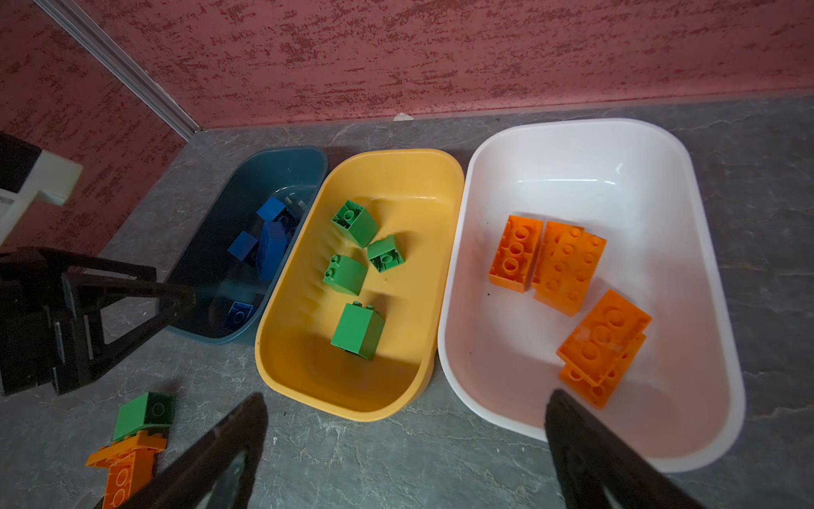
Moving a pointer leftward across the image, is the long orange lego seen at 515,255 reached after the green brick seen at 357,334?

No

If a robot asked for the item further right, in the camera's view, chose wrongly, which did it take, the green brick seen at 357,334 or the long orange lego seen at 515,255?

The green brick

